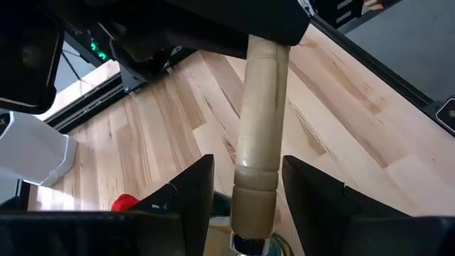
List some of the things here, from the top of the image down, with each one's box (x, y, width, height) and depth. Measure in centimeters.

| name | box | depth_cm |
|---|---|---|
| white plastic container | [0, 112, 77, 75] | 45.0 |
| red object | [111, 194, 28, 17] | 35.3 |

